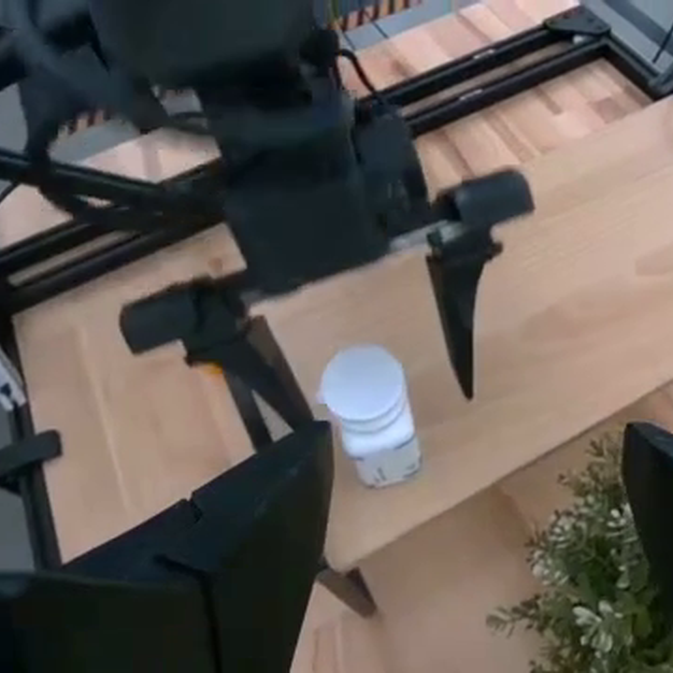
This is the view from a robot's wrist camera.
1. The white bottle at (x=363, y=384), left of the hand or right of it?
Relative to the gripper, the white bottle at (x=363, y=384) is on the left.
2. The white bottle at (x=363, y=384) — depth?
In this image, the depth of the white bottle at (x=363, y=384) is roughly 11.3 inches.
